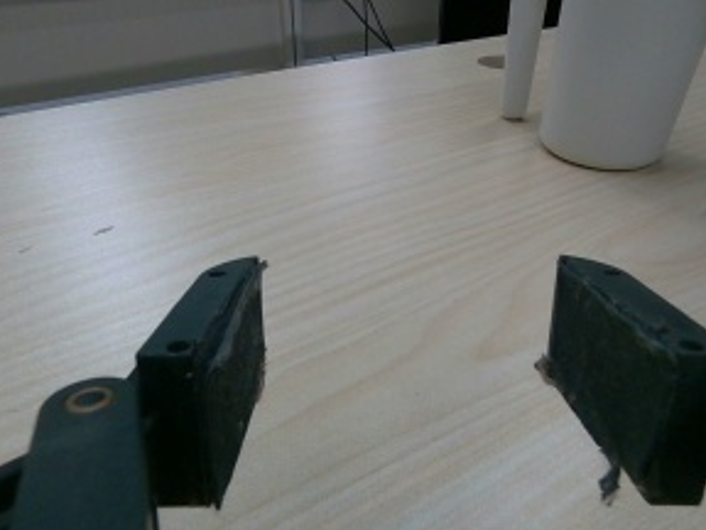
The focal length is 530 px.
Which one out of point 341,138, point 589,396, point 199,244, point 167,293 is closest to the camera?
point 589,396

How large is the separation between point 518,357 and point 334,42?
1606mm

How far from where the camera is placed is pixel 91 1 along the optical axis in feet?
4.102

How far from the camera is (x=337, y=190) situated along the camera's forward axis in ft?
0.896

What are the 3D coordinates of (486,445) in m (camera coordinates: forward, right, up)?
(0.149, 0.037, -0.050)

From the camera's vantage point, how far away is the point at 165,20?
135.4cm

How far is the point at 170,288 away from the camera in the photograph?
0.681 feet

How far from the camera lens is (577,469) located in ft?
0.467

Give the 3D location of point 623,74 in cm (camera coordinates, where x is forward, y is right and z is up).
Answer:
(25.7, 13.4, 9.4)

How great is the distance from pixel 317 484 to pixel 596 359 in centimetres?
8.4

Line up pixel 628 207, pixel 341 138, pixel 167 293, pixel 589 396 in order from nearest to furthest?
1. pixel 589 396
2. pixel 167 293
3. pixel 628 207
4. pixel 341 138

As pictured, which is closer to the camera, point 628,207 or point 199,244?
point 199,244

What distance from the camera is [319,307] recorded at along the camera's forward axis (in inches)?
7.79

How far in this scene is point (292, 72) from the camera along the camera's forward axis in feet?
1.455

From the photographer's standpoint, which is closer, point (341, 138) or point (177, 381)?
point (177, 381)

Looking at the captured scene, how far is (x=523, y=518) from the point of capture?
0.131 m

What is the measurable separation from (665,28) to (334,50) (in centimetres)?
150.5

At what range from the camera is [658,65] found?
25.2 cm

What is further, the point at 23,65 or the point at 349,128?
the point at 23,65

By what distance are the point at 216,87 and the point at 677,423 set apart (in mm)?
406

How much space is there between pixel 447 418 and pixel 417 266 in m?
0.076

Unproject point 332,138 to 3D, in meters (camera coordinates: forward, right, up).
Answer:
(0.327, -0.013, 0.078)

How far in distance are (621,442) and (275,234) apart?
0.180 m
